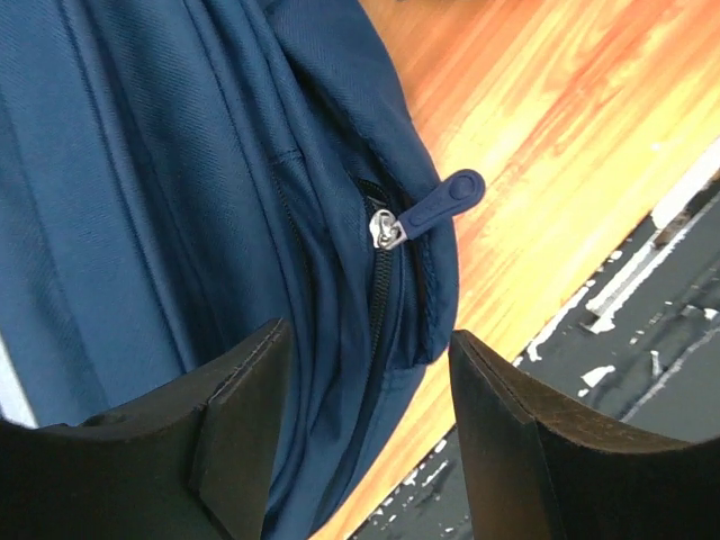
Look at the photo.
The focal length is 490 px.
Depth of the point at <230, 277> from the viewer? 16.0 cm
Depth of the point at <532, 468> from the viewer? 7.0 cm
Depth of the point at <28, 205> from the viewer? 14.0 cm
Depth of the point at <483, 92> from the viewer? 22.2 cm
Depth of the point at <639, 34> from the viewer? 21.7 cm
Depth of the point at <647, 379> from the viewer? 24.0 cm
